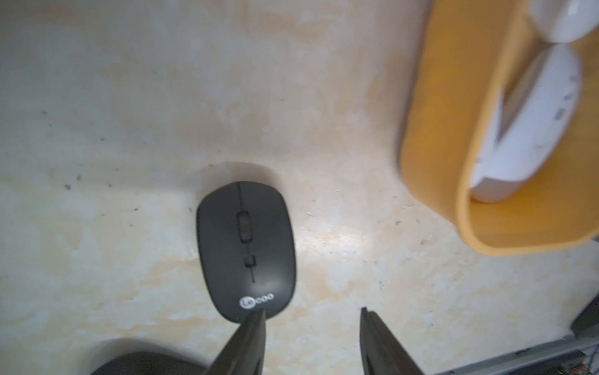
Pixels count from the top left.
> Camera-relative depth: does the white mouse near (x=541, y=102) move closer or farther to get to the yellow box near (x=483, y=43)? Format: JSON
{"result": "closer"}
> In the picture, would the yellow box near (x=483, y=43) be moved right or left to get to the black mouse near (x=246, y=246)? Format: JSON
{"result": "left"}
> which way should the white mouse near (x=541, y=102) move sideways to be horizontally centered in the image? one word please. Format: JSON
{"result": "left"}
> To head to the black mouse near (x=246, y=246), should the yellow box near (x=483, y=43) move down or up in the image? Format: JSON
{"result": "down"}
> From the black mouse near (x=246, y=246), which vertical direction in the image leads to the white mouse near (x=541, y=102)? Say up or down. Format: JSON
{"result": "up"}
